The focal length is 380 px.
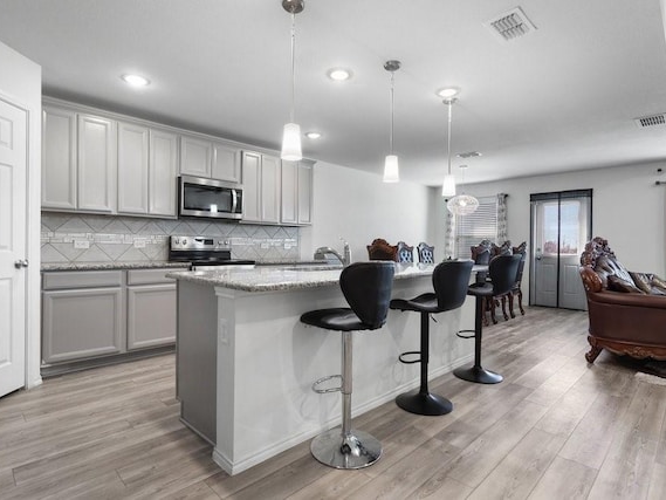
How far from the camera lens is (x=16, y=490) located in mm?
1668

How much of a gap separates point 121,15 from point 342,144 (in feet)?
10.6

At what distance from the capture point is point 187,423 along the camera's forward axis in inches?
90.3

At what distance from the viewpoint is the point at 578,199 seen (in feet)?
22.5

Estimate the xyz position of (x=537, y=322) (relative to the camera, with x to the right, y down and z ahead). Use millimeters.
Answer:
(3003, 1066, 5693)

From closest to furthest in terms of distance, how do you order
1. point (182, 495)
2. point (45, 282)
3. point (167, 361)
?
point (182, 495) → point (45, 282) → point (167, 361)

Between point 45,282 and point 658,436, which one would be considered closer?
point 658,436

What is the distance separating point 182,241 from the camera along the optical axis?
4.38 meters

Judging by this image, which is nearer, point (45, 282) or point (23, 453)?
point (23, 453)

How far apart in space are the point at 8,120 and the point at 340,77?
245 cm

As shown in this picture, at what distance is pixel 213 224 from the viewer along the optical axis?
4749 millimetres

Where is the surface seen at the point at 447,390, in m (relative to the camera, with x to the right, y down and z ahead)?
(0.89, 1.09, 2.99)

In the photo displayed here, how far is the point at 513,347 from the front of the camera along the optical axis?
4.29m

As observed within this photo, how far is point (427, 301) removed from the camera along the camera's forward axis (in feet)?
9.03

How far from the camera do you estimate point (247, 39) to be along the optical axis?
251cm

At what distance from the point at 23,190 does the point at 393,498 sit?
10.6ft

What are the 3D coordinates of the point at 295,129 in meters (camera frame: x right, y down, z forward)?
(-0.23, -0.74, 2.32)

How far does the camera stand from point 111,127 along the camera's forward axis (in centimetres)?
359

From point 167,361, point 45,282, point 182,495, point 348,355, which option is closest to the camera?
point 182,495

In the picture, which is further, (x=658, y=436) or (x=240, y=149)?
(x=240, y=149)

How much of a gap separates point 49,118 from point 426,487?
3947 millimetres

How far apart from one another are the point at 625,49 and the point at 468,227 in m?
5.81

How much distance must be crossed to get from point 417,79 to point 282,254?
3244 mm
